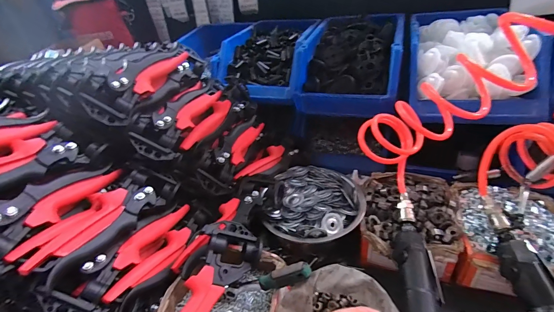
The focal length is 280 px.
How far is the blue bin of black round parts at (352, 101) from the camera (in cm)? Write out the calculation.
Edges: (296, 64), (401, 64)
Actual span ≈ 23.1 cm
Apparent span = 401 - 296 = 105 px
Distance = focal length · actual span / apparent span = 280 · 23.1 / 105 = 61.6 cm
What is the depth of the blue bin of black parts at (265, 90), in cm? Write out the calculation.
Edges: (217, 78), (320, 20)
Actual span ≈ 30.1 cm
Apparent span = √((320 - 217)² + (78 - 20)²) = 118 px
Distance = focal length · actual span / apparent span = 280 · 30.1 / 118 = 71.4 cm
